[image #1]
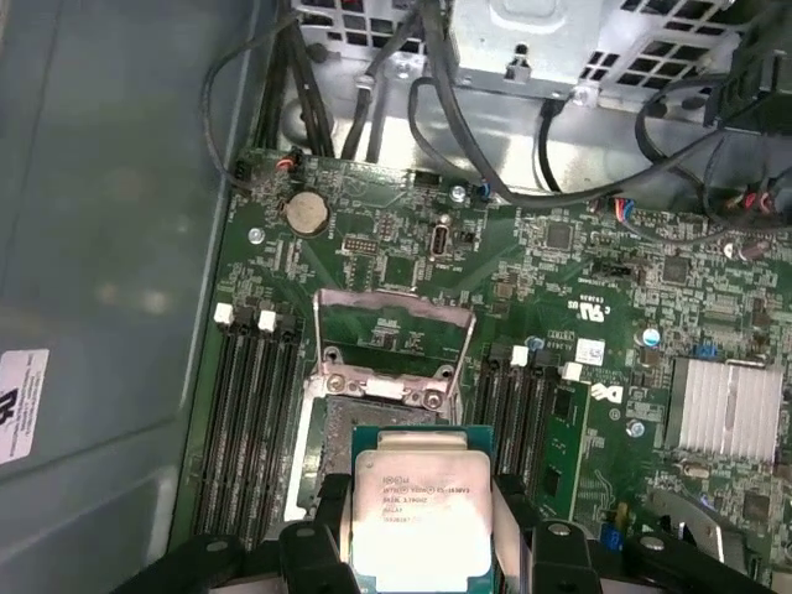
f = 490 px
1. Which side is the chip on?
right
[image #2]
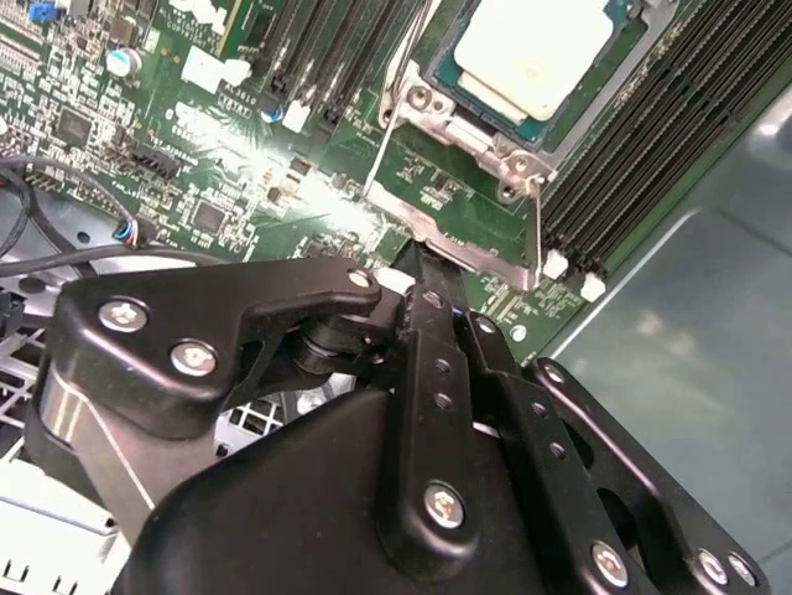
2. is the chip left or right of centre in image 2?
left
